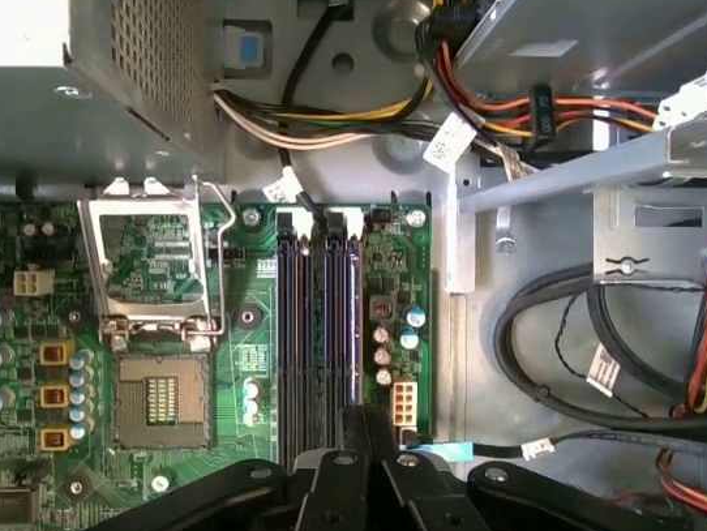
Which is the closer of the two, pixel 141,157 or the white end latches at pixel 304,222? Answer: pixel 141,157
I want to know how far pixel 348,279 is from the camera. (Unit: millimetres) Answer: approx. 218 millimetres
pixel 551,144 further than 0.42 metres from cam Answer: no
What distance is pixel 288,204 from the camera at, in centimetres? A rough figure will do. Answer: approx. 22 centimetres
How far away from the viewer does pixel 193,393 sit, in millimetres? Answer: approx. 219 millimetres
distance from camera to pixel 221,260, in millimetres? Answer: approx. 206 millimetres
